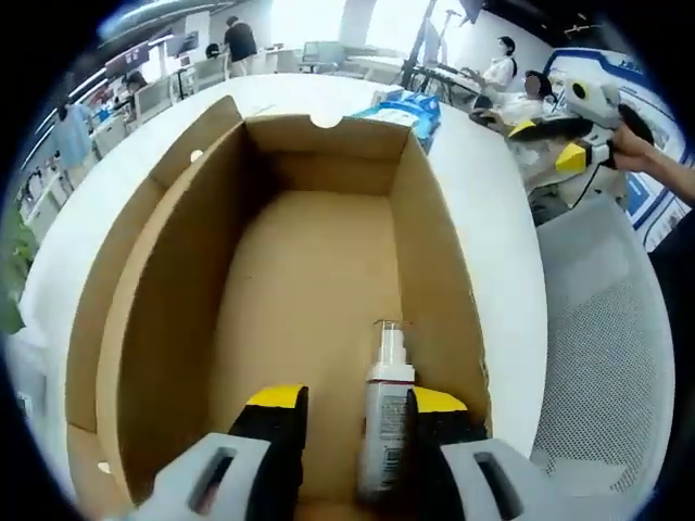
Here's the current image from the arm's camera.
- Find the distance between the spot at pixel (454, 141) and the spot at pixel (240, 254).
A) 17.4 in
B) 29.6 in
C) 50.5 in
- A
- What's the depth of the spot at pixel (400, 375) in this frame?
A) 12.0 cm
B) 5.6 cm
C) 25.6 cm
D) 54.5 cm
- A
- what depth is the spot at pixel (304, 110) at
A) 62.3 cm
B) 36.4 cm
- B
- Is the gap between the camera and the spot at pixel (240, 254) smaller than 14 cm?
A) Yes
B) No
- B
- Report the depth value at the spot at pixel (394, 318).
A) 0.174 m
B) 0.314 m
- A
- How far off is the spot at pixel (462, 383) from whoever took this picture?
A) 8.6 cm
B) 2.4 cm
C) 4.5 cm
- A
